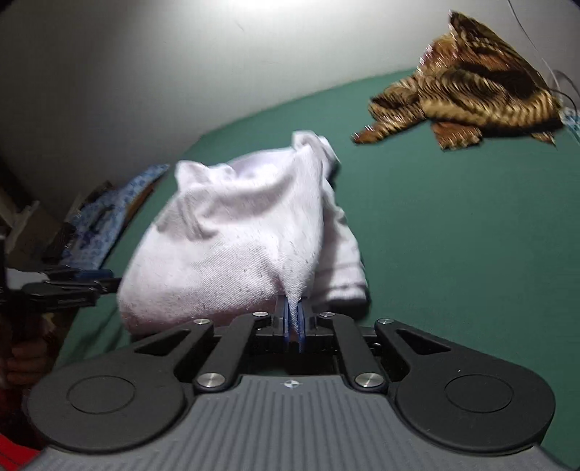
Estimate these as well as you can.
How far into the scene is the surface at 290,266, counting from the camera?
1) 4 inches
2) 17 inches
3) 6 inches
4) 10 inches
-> 3)
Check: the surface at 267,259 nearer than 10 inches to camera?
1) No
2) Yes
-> 2)
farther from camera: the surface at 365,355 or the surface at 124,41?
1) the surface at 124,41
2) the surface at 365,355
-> 1)
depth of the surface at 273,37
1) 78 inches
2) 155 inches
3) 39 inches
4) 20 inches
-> 4)
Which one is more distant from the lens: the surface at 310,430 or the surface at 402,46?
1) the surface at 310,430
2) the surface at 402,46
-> 2)
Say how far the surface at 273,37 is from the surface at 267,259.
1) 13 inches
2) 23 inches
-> 2)
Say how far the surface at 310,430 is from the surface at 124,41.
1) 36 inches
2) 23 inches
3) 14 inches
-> 1)
